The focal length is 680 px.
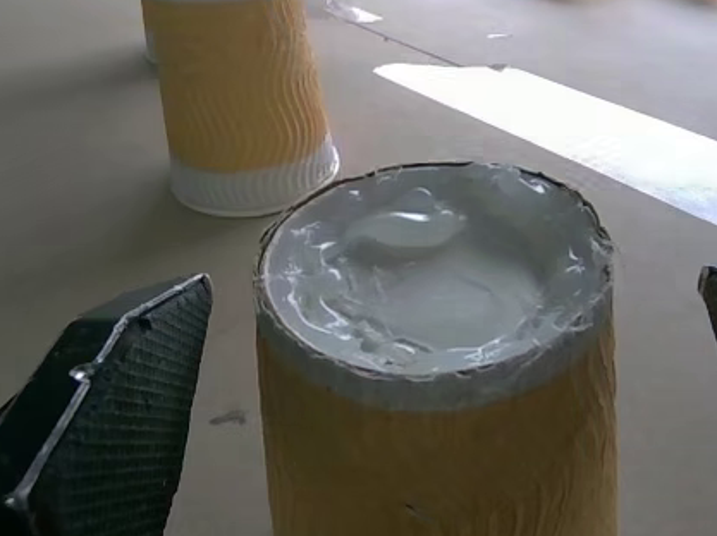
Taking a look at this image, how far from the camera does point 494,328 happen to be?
0.090 metres

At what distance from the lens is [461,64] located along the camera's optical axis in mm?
372

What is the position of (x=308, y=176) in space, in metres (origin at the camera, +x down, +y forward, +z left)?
(-0.036, 0.266, 0.019)

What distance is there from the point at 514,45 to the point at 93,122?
0.777 ft

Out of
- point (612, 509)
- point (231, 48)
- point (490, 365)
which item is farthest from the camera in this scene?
point (231, 48)

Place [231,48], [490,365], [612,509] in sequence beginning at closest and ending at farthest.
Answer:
[490,365] < [612,509] < [231,48]

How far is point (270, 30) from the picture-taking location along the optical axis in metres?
0.236

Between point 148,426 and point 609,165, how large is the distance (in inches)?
9.23

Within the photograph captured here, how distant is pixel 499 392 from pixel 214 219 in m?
0.196

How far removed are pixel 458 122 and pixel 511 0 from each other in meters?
0.200

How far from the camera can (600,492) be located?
0.108 m

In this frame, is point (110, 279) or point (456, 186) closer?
point (456, 186)

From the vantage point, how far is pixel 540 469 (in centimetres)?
9.4

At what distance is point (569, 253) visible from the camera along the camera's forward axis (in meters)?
0.097

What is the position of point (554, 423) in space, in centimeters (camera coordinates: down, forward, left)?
(2.1, 9.2, -2.6)

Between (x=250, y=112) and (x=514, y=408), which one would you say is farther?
(x=250, y=112)

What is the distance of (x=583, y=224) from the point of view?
9.9cm

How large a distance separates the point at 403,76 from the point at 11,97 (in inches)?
8.70

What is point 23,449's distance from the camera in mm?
63

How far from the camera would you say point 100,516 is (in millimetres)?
70

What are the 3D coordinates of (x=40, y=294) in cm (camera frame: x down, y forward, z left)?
(0.9, 23.6, 10.7)

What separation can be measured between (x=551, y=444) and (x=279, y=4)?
0.629 feet

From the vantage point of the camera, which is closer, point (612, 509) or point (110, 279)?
point (612, 509)
